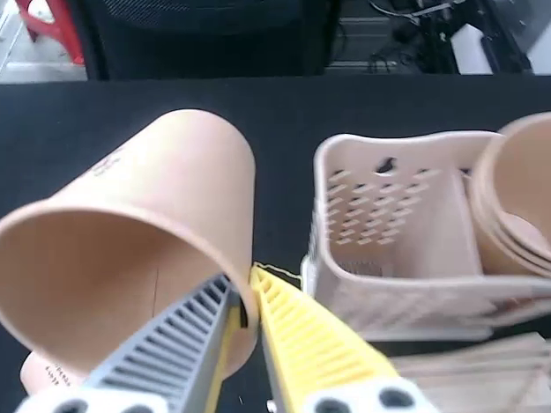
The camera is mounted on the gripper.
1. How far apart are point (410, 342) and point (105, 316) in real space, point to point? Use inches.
9.1
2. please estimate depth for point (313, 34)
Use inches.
26.3
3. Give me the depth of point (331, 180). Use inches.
9.1
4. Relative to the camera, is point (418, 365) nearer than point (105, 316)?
no
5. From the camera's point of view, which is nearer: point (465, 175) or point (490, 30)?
point (465, 175)
